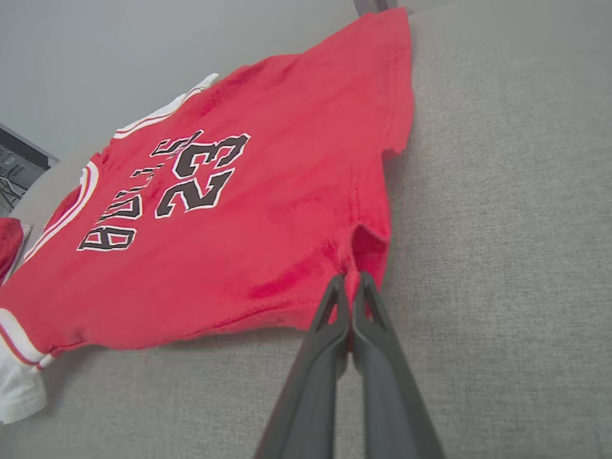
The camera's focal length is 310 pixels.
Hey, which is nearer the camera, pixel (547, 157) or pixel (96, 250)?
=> pixel (547, 157)
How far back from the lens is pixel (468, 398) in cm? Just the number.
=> 11.1
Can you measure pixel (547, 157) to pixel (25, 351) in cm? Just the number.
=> 35.2
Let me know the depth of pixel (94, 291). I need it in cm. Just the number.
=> 23.7
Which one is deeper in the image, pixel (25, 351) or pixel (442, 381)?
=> pixel (25, 351)
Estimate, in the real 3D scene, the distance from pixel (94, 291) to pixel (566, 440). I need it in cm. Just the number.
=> 28.1
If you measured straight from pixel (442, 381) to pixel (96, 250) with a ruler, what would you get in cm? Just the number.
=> 27.2
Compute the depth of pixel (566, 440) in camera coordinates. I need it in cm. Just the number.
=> 9.1
